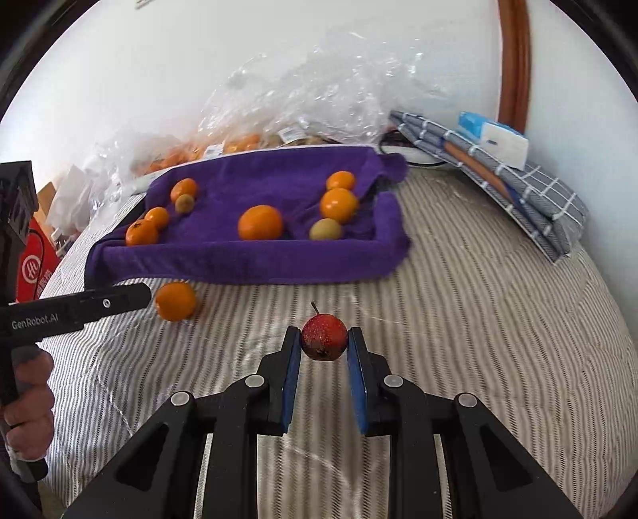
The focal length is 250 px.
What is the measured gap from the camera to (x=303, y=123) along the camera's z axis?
1.111 ft

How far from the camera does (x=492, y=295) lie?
16.7cm

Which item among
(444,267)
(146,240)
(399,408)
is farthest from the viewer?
(146,240)

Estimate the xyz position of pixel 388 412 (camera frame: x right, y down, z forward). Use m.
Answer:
(0.020, 0.044, 0.066)

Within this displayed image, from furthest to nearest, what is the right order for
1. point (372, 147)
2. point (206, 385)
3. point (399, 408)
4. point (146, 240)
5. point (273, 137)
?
point (273, 137) > point (372, 147) > point (146, 240) > point (206, 385) > point (399, 408)

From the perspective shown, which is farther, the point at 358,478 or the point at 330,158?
the point at 330,158

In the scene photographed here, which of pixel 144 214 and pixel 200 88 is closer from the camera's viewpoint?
pixel 144 214

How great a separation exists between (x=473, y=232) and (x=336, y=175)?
0.160 metres

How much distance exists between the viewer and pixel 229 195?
0.943ft

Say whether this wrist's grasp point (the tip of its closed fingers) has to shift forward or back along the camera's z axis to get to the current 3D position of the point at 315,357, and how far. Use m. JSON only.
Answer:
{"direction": "back", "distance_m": 0.021}

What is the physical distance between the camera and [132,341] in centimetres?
16.0

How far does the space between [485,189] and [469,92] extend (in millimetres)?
344

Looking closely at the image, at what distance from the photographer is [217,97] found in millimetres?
372

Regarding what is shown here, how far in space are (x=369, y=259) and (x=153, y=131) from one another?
2.011ft

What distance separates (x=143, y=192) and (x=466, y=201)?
1.853 ft

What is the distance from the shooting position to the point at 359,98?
0.983 feet

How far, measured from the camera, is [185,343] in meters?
0.160

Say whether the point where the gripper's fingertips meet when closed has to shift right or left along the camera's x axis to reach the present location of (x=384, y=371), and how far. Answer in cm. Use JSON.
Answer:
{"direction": "right", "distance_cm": 2.1}

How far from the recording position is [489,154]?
21.7cm

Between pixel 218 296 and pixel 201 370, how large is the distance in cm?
6.6

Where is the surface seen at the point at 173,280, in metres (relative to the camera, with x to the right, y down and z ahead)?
(-0.146, 0.009, 0.206)

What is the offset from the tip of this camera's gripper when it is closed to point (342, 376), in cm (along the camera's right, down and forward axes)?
(1.0, 2.7, 1.0)

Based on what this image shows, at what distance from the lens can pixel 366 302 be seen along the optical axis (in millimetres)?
176

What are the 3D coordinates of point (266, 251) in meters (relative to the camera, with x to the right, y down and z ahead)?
(-0.041, -0.014, 0.173)

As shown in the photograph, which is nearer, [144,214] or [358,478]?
[358,478]

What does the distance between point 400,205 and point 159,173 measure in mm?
414

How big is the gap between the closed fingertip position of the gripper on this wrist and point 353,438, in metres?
0.060
